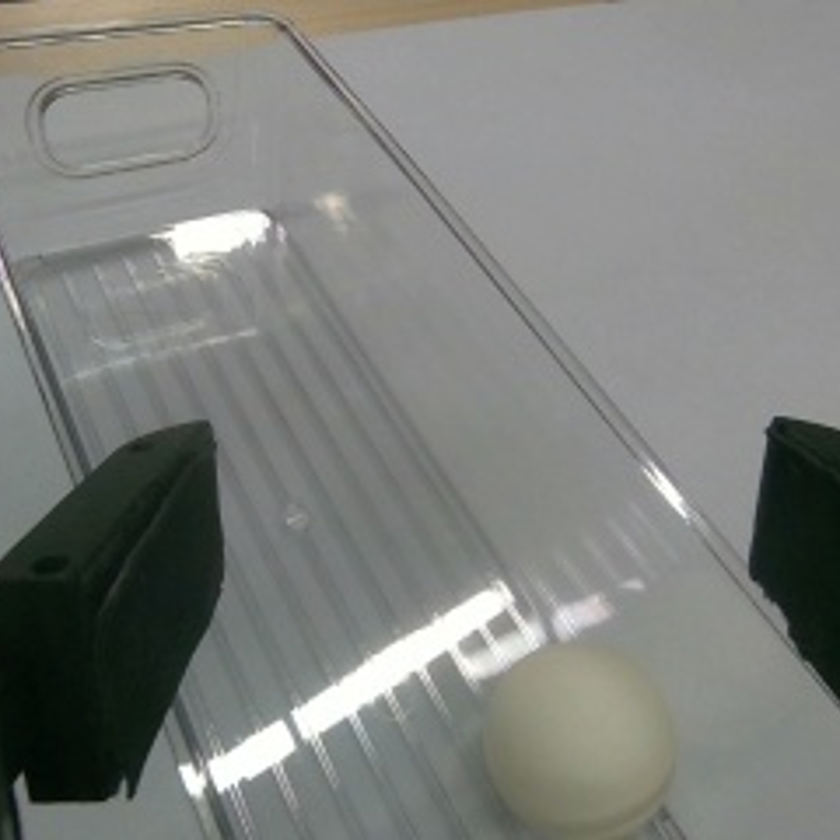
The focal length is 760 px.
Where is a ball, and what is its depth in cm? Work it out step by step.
Location: (579, 733)
Opposite edges: (481, 742), (673, 742)
Apparent size = 673 - 481 = 192 px
Physical size: about 3.9 cm
Depth = focal length * physical size / apparent size = 760 * 3.9 / 192 = 15.4 cm
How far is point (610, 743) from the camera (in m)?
0.148
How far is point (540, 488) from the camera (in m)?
0.232
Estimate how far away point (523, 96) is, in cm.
36.3
